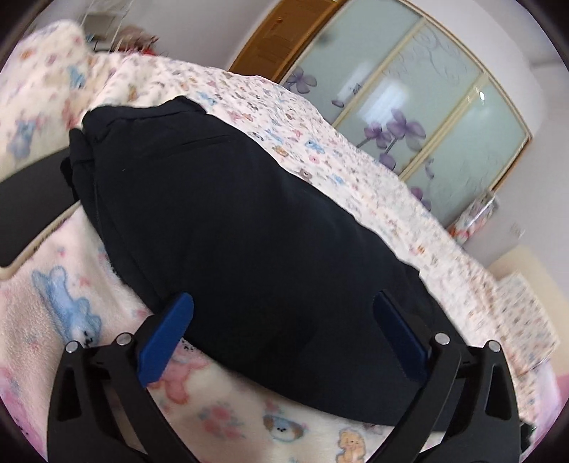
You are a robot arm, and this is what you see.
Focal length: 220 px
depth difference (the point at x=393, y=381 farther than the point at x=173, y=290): 2.6 centimetres
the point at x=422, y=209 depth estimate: 108.8 centimetres
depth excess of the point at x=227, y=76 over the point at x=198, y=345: 40.5 centimetres
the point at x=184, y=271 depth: 11.3 centimetres
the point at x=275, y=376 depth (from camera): 10.6 centimetres
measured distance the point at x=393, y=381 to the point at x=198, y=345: 15.2 centimetres
